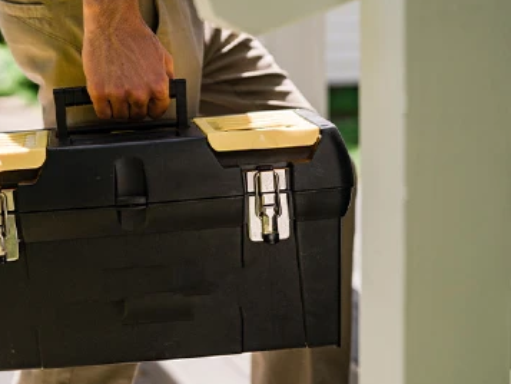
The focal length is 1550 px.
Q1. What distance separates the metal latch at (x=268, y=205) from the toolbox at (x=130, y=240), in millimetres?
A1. Roughly 155 millimetres

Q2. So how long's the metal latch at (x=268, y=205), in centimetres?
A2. Roughly 8.0 centimetres

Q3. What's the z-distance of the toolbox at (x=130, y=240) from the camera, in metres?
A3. Roughly 1.701 metres

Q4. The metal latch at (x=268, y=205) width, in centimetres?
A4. Roughly 4.4 centimetres

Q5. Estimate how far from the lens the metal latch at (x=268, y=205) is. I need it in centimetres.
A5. Roughly 169.6 centimetres

